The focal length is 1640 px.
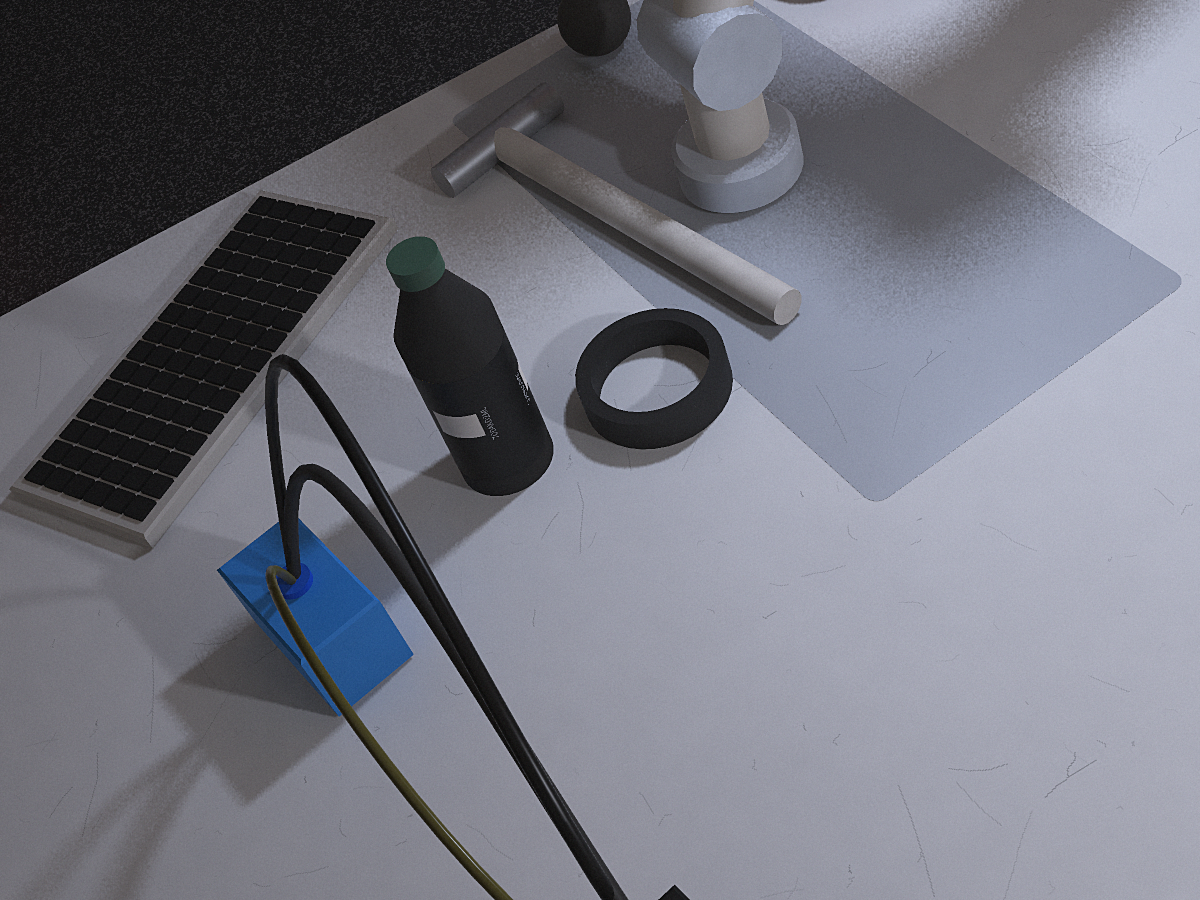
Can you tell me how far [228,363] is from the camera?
1139 millimetres

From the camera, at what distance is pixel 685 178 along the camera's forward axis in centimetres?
112.0

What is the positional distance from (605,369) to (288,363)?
0.350 meters

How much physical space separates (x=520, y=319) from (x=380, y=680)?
28.5 cm

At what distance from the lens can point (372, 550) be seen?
40.07 inches

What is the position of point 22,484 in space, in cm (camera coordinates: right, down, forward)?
(-39.2, 2.3, 111.5)

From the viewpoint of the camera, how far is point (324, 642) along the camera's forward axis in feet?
2.969

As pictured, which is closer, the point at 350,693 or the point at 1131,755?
the point at 1131,755

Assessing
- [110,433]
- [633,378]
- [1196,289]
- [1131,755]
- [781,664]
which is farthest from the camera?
[110,433]

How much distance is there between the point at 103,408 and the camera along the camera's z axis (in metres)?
1.140

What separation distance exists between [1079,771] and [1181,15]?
587mm

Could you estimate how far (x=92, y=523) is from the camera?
1.086 metres

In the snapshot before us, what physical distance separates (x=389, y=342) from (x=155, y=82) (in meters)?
2.108

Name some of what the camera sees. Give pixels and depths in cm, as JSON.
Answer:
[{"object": "bottle", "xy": [467, 373], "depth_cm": 93.5}, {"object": "keyboard", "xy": [202, 366], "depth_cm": 114.0}]

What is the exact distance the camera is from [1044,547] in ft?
2.941

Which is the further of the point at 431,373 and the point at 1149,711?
the point at 431,373

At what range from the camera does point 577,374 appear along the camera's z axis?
1.034 m

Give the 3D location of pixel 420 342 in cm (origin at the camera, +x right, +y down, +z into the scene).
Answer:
(-10.1, -6.0, 92.3)
